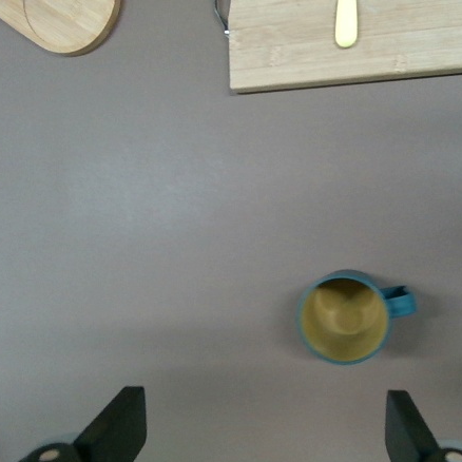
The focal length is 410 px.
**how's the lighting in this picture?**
soft and fairly even, with faint shadows

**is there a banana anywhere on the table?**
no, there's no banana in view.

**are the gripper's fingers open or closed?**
the gripper's fingers are spread open.

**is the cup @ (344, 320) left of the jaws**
nope

